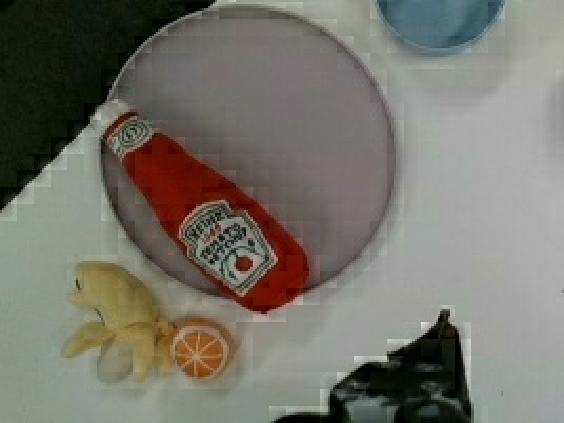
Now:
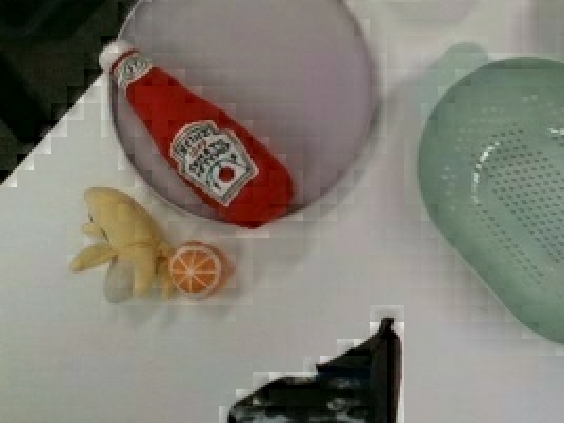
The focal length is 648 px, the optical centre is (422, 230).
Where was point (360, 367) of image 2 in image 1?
on the gripper
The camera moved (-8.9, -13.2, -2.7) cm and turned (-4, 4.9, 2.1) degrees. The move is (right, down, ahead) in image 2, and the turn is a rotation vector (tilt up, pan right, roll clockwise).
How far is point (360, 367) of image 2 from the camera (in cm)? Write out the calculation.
In image 1: it moves with the camera, so can't triangulate
Estimated depth ≈ 13.1 cm
